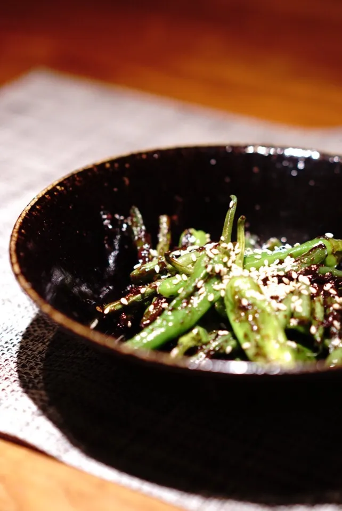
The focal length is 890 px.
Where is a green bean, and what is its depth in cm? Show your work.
Position in the image: (176, 319)
Opposite edges: (133, 348), (217, 290)
Size in the image = sqrt((217 - 133)^2 + (348 - 290)^2) = 102 px
Physical size ≈ 4.6 cm
Distance = focal length * physical size / size in the image = 890 * 4.6 / 102 = 40.1 cm
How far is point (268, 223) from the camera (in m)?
0.526
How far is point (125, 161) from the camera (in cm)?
50.1
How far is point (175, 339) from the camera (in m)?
0.416
